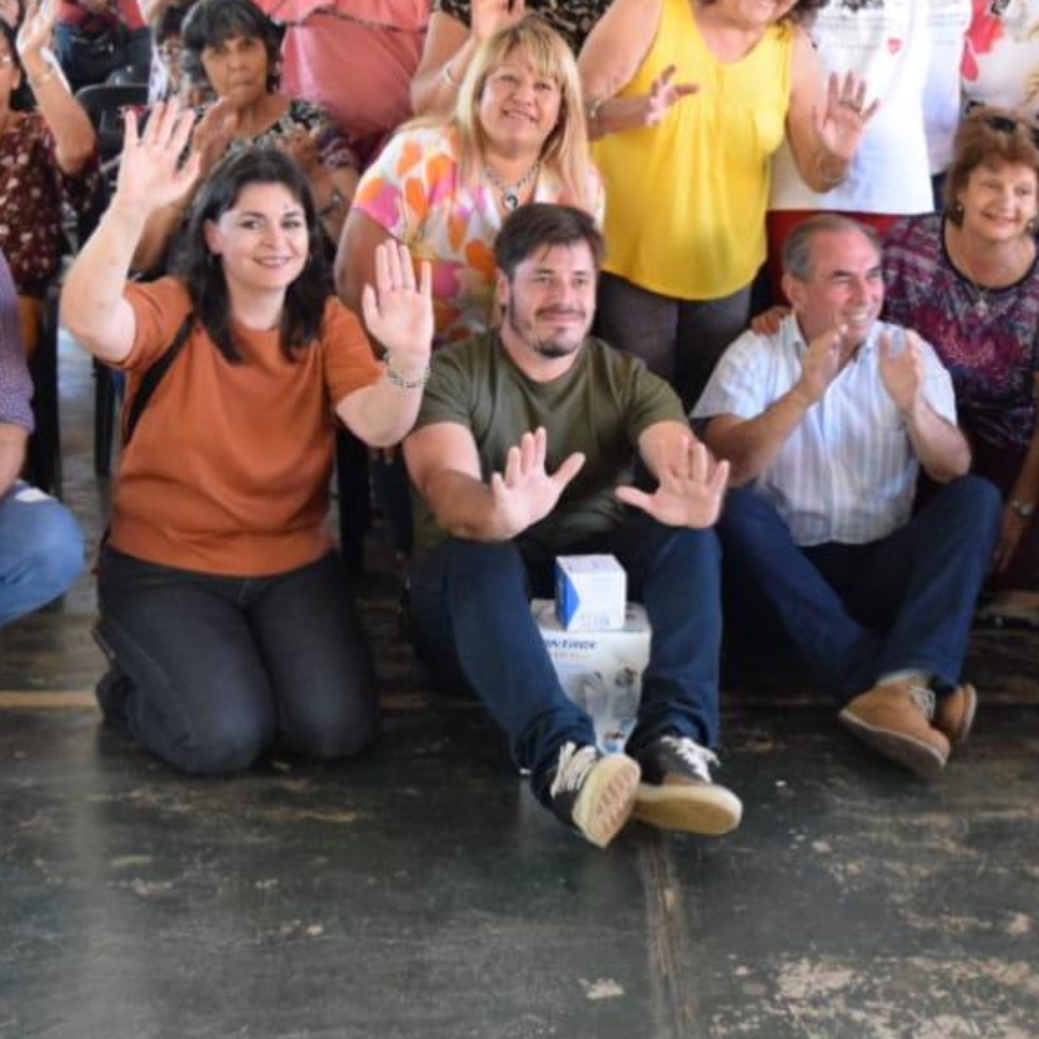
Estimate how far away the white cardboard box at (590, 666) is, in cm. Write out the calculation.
Endpoints: (626, 612), (625, 749)
Physical size: about 21.6 cm
Apparent size = sqrt((626 - 625)^2 + (749 - 612)^2) = 137 px
Focal length: about 2150 px
Depth = focal length * physical size / apparent size = 2150 * 21.6 / 137 = 339.0 cm
